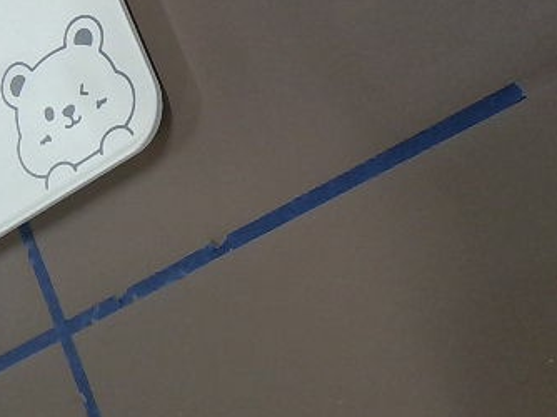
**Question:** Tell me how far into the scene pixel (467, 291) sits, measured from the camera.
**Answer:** It's roughly 15.6 inches from the lens.

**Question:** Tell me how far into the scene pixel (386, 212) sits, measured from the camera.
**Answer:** It's roughly 16.3 inches from the lens.

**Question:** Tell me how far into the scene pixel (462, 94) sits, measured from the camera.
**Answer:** It's roughly 15.4 inches from the lens.

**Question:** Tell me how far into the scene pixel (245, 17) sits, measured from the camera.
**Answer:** It's roughly 17.5 inches from the lens.

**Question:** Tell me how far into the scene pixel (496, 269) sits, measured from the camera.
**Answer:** It's roughly 15.3 inches from the lens.

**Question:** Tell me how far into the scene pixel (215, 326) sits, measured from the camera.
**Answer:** It's roughly 18.1 inches from the lens.

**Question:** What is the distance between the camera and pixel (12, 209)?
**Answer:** The camera is 20.6 inches from pixel (12, 209).

